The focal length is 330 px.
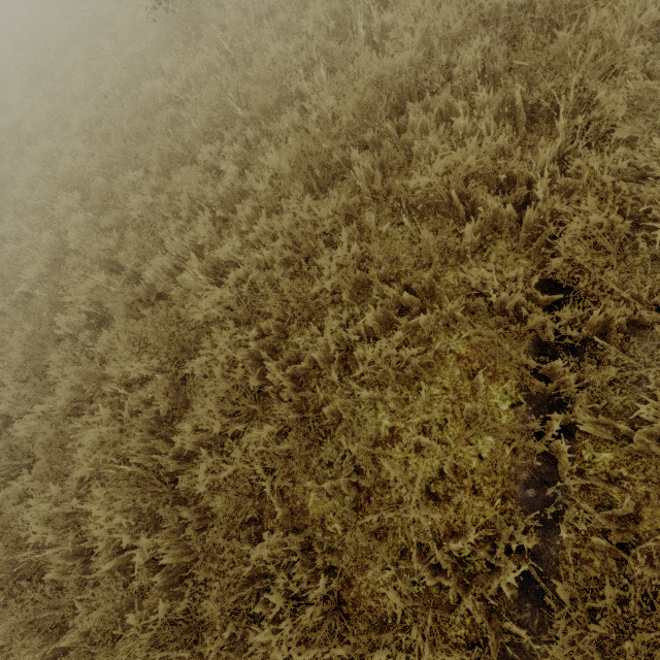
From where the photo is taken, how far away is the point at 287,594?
2508 mm

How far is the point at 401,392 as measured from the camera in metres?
2.87

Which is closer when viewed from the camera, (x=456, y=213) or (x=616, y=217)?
(x=616, y=217)

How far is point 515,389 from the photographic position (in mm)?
2547

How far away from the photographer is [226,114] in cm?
512

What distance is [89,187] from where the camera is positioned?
5559 mm

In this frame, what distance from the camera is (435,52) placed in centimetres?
371

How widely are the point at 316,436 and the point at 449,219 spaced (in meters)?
2.47

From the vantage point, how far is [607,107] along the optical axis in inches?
106

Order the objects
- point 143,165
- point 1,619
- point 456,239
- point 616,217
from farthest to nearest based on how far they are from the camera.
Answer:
point 143,165, point 1,619, point 456,239, point 616,217

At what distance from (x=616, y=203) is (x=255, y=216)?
3685 mm

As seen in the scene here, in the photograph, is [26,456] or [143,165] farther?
[143,165]

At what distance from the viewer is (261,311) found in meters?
3.82

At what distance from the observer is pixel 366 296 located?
335 centimetres

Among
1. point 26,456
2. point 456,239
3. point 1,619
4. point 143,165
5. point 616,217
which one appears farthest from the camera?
point 143,165

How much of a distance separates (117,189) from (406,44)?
14.1 ft

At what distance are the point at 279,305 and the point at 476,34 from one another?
366 cm

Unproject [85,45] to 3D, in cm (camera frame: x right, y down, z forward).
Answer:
(-713, -827, 960)

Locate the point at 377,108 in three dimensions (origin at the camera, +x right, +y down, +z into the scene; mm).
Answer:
(563, -2595, 3871)

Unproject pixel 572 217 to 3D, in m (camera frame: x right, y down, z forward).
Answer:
(1.81, -0.84, 2.45)

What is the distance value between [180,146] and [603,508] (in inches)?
249

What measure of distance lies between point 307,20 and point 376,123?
2.46 meters

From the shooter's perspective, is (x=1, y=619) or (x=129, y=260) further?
(x=129, y=260)
